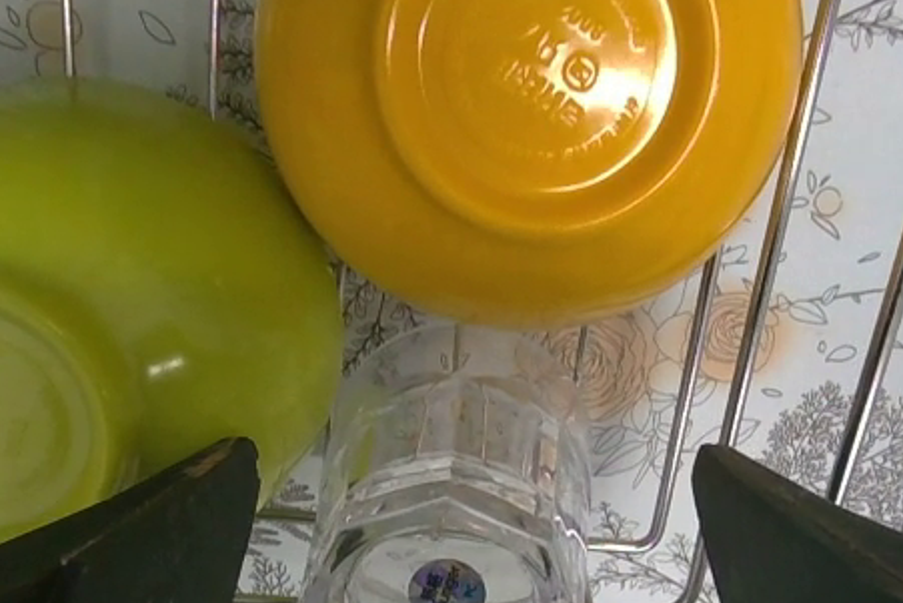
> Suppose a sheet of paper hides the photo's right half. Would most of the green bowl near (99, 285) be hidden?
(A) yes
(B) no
B
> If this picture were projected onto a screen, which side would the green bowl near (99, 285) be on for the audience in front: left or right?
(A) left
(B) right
A
